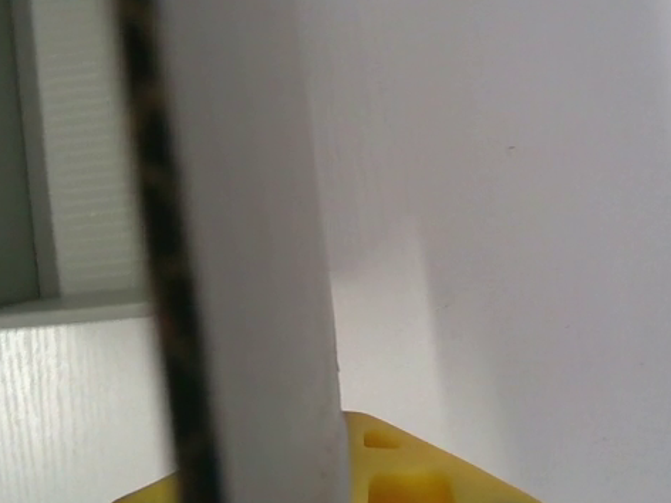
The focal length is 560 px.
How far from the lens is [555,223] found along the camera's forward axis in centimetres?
21.9

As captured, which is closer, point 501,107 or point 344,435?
point 344,435

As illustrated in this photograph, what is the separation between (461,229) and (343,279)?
0.163 feet

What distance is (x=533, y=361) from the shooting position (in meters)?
0.219

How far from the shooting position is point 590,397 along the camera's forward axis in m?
0.220

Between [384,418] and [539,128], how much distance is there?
0.128m

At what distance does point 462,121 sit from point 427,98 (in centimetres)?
1.6

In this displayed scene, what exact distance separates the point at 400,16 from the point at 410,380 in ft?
0.462

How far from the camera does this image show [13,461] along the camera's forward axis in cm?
20.2

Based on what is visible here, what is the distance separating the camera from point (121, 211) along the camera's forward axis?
0.141 m

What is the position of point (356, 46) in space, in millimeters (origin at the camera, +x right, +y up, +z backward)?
(8, 79, -213)

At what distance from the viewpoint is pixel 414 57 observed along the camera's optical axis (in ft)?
0.703

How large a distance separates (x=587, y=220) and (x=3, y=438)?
0.237 m

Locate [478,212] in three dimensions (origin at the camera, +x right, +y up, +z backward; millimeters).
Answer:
(55, 15, -217)

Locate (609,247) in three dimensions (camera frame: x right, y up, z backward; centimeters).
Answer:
(10.7, 0.1, -22.0)

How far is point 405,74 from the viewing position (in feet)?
0.703

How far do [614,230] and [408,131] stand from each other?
90mm

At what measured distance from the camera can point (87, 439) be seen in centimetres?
20.5

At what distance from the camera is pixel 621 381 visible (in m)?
0.221

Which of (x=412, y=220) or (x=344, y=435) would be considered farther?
(x=412, y=220)

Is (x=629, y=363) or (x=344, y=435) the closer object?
(x=344, y=435)
